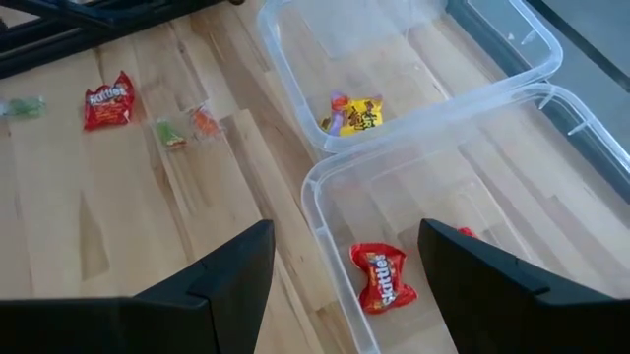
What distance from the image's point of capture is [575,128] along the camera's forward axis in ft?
0.91

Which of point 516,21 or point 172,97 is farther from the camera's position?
point 172,97

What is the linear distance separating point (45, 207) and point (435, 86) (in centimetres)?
55.0

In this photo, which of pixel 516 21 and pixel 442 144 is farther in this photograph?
pixel 442 144

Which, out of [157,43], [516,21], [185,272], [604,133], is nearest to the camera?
[185,272]

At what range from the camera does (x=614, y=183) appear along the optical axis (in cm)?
39.7

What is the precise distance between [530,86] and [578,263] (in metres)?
0.23

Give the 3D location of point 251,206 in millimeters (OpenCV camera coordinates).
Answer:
(-84, 36, 398)

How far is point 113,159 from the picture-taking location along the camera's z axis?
428 mm

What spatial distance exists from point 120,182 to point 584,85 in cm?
195.8

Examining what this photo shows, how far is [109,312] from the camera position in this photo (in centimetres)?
3.4

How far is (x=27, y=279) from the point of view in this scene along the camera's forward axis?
0.37 m

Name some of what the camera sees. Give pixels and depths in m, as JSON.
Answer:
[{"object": "red packet", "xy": [382, 276], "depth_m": 0.344}]

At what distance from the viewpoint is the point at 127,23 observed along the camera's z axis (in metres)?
0.50

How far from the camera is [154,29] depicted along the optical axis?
0.52m

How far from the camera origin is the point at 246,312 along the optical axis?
76 millimetres

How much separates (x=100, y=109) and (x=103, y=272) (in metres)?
0.23

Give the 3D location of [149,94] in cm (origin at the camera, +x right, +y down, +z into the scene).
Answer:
(-25.2, -12.3, 46.9)
